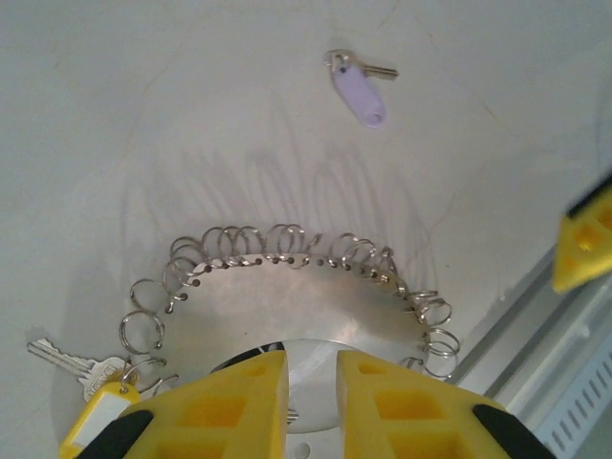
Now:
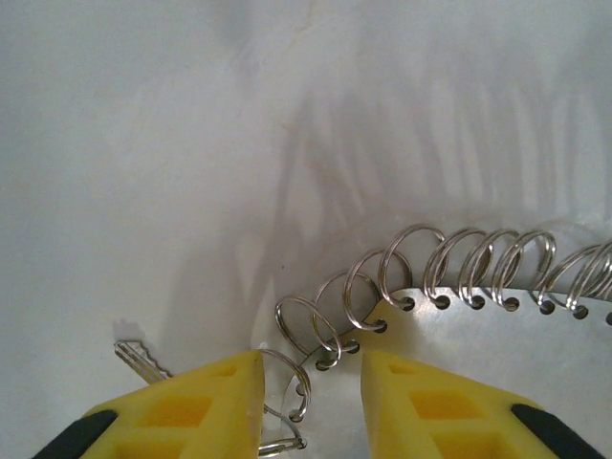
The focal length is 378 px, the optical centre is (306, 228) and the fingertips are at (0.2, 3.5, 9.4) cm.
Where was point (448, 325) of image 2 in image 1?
[231, 276]
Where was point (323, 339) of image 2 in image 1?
[166, 298]
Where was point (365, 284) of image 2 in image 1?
[184, 262]
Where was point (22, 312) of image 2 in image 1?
out of view
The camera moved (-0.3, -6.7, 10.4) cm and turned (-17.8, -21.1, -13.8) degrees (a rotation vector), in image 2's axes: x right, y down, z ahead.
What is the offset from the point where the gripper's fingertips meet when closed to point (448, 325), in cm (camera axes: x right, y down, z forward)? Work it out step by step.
In image 1: (231, 276)
Lens distortion: small
Without the rotation = (231, 276) rotated by (17.8, 21.1, 13.8) degrees = (377, 155)
Disparity in y = 155 - 325 = -170 px
Pixels from centre = 155 - 228 = -73 px
Depth = (focal length × move down - pixels from centre × move ahead) / disparity = (378 × (-6.7) - (-73) × 10.4) / (-170) = (-2532.6 - (-759.2)) / (-170) = -1773.4 / (-170) = 10.4 cm
Right of the camera = (x - centre x) × depth / focal length = (448 - 306) × 10.4 / 378 = 3.9 cm
Down from the camera = (y - centre y) × depth / focal length = (325 - 228) × 10.4 / 378 = 2.7 cm
From the fingertips = (right, down, depth) - fingertips = (3.9, 2.7, 10.4) - (0.2, 3.5, 9.4) = (3.7, -0.8, 1.0) cm
Would the fingertips close on that exact spot? maybe
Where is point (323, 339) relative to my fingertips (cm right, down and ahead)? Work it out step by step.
In image 1: (166, 298)
Lens distortion: small
Without the rotation = (166, 298) rotated by (17.8, 21.1, 13.8) degrees = (313, 162)
Disparity in y = 162 - 339 = -177 px
Pixels from centre = 162 - 228 = -66 px
Depth = (focal length × move down - pixels from centre × move ahead) / disparity = (378 × (-6.7) - (-66) × 10.4) / (-177) = (-2532.6 - (-686.4)) / (-177) = -1846.2 / (-177) = 10.4 cm
Right of the camera = (x - centre x) × depth / focal length = (323 - 306) × 10.4 / 378 = 0.5 cm
Down from the camera = (y - centre y) × depth / focal length = (339 - 228) × 10.4 / 378 = 3.1 cm
From the fingertips = (right, down, depth) - fingertips = (0.5, 3.1, 10.4) - (0.2, 3.5, 9.4) = (0.3, -0.4, 1.0) cm
Would the fingertips close on that exact spot? maybe
